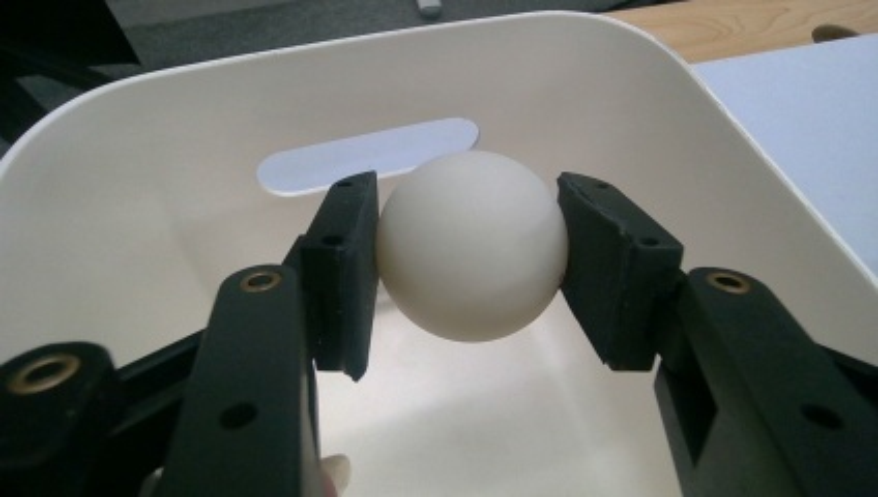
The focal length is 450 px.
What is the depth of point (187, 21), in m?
1.38
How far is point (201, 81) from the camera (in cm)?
12.4
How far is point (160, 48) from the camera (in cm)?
132.5
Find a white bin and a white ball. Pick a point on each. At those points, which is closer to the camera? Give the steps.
White bin: pixel (137, 212), depth ≈ 14.3 cm
White ball: pixel (471, 243), depth ≈ 9.4 cm
Comparison: 9.4 < 14.3
Closer to the camera: white ball
